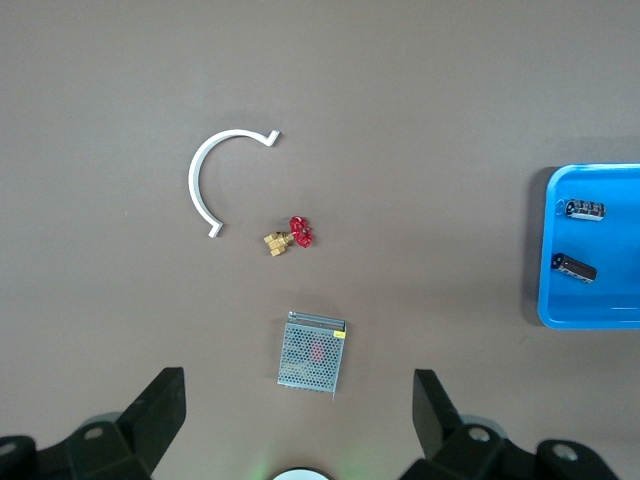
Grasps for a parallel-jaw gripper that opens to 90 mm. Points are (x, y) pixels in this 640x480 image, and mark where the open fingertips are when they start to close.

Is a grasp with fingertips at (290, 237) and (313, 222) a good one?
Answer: Yes

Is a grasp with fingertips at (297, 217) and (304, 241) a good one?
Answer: No

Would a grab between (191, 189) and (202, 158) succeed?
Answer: No

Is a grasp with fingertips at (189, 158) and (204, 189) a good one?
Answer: No

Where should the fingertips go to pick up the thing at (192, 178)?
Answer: [[192, 150], [209, 161]]

